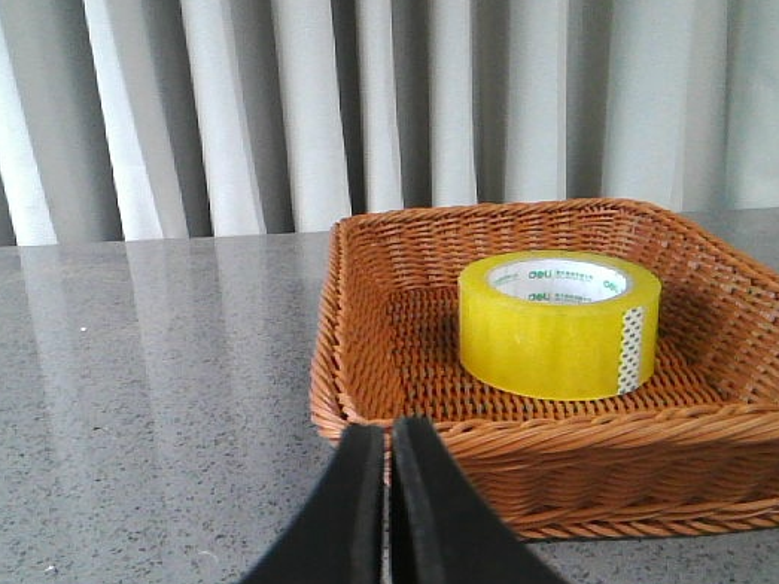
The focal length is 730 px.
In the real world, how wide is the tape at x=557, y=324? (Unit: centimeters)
10.6 centimeters.
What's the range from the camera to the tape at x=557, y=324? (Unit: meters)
0.373 meters.
